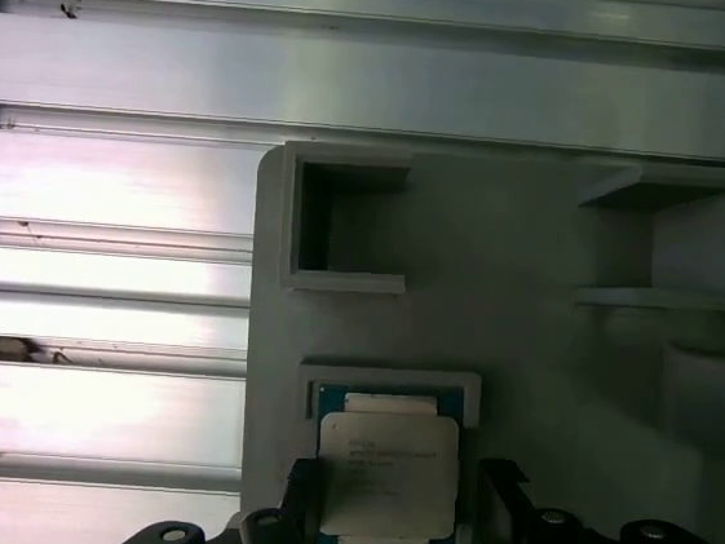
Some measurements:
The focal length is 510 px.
How far away does the cpu at pixel (385, 472) sit from the point where this was shot, in m? A rough figure will do.
Roughly 0.16 meters.
distance from camera to the spot at (303, 303), in m? A rough figure will do.
Depth: 0.17 meters.
Camera distance of the spot at (699, 259), in m? A rough figure will do.
Maybe 0.15 meters.
How far does the spot at (172, 518) lie from the point of view of this shot, in m? A rough figure will do.
It's roughly 0.17 meters from the lens.
What is the distance between the camera and the spot at (708, 23), in m? A rough figure will do.
Somewhere near 0.18 meters.
